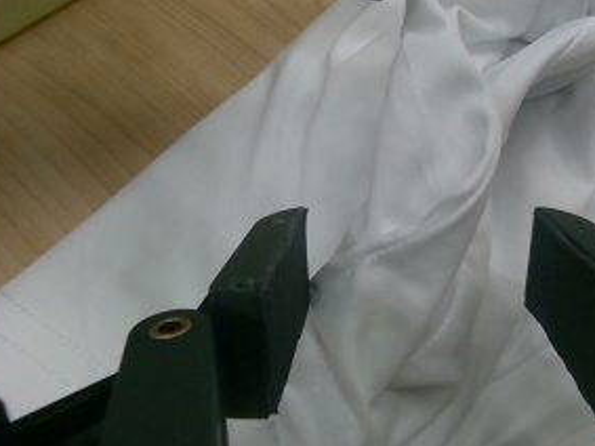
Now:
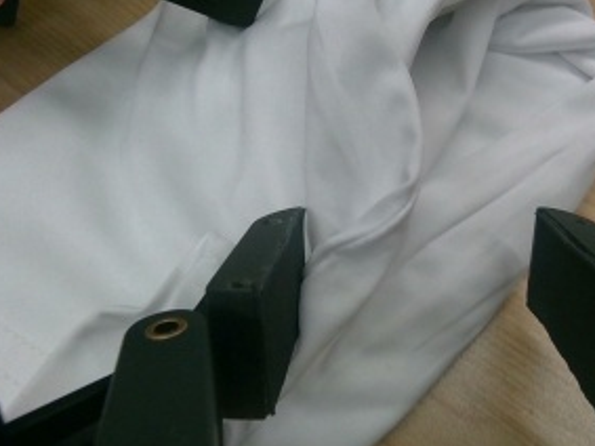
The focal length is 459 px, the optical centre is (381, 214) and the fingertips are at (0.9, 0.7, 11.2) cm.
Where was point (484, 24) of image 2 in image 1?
out of view
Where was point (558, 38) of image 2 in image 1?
out of view
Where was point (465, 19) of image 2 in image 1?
[592, 101]
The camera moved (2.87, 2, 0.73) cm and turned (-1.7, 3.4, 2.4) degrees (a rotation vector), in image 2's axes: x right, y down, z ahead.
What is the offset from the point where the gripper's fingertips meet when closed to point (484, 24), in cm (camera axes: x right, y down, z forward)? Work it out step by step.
In image 1: out of view, so can't triangulate
Estimated depth ≈ 13.9 cm
Right of the camera = (x − centre x) × depth ÷ focal length = (484 − 381) × 13.9 ÷ 459 = 3.1 cm
Down from the camera = (y − centre y) × depth ÷ focal length = (24 − 214) × 13.9 ÷ 459 = -5.8 cm
From the fingertips = (right, down, depth) − fingertips = (3.1, -5.8, 13.9) − (0.9, 0.7, 11.2) = (2.2, -6.5, 2.7) cm
Between the fingers? no
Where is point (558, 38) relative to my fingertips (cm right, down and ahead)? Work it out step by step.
In image 1: out of view, so can't triangulate
Estimated depth ≈ 14.4 cm
Right of the camera = (x − centre x) × depth ÷ focal length = (558 − 381) × 14.4 ÷ 459 = 5.6 cm
Down from the camera = (y − centre y) × depth ÷ focal length = (38 − 214) × 14.4 ÷ 459 = -5.5 cm
From the fingertips = (right, down, depth) − fingertips = (5.6, -5.5, 14.4) − (0.9, 0.7, 11.2) = (4.7, -6.2, 3.2) cm
Between the fingers? no
